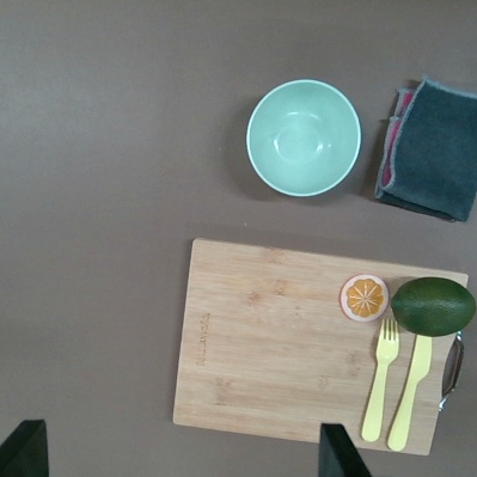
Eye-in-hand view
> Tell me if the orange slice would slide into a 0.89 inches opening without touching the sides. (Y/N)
N
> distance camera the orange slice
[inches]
~21.5 inches
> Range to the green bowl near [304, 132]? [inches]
~20.6 inches
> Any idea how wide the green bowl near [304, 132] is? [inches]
~4.7 inches
